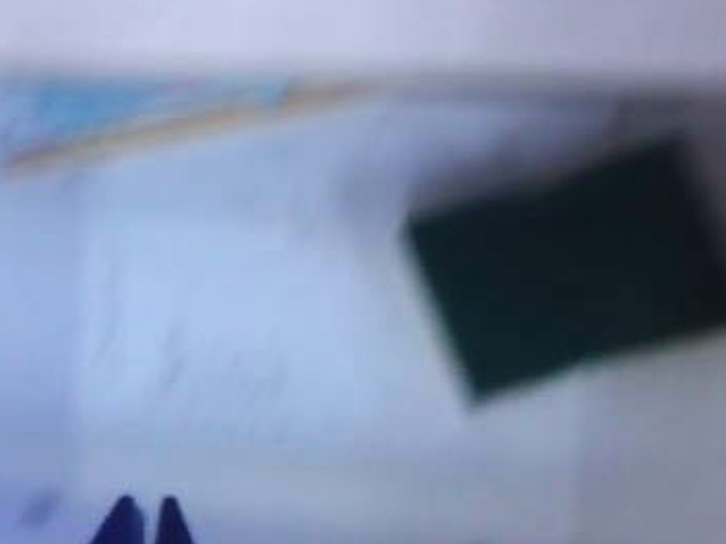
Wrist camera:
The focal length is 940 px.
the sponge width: 66 millimetres
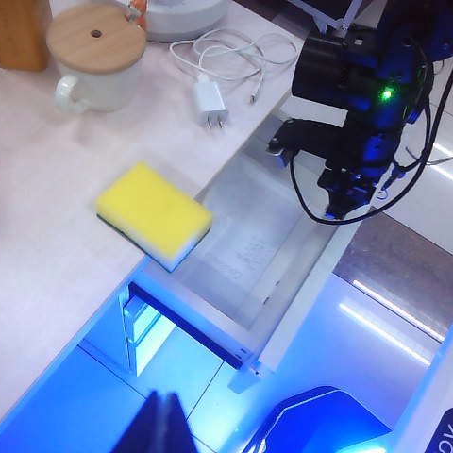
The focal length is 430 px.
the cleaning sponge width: 72 millimetres
